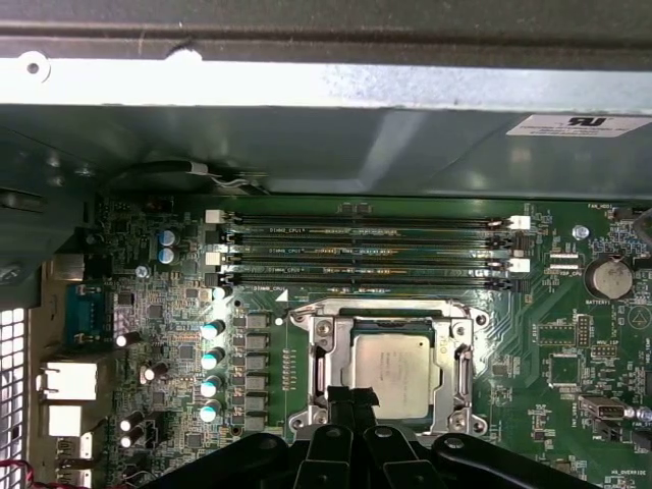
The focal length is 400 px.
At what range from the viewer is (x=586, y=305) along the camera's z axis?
0.209 m

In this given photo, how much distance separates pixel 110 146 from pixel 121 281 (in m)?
0.095

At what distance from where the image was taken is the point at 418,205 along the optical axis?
20.8 centimetres

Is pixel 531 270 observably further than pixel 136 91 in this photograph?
Yes

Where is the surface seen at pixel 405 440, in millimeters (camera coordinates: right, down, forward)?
(21, 51, 107)

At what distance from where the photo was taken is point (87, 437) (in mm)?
193

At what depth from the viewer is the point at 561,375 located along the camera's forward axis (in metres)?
0.209

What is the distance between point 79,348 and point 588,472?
268mm

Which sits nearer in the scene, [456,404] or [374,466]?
[374,466]

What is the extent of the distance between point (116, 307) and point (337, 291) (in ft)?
0.378

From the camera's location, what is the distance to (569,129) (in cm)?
10.3

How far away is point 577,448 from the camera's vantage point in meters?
0.208

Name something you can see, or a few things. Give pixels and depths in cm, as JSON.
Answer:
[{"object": "cpu cover", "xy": [323, 357], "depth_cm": 20.5}, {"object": "green motherboard", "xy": [569, 347], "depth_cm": 20.9}]

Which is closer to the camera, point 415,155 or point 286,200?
point 415,155

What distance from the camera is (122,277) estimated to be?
0.209 m

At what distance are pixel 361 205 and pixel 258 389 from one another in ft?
0.351

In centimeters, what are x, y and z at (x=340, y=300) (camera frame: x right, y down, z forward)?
(0.8, 2.6, 20.8)

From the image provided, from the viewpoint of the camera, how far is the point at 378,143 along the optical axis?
125 mm
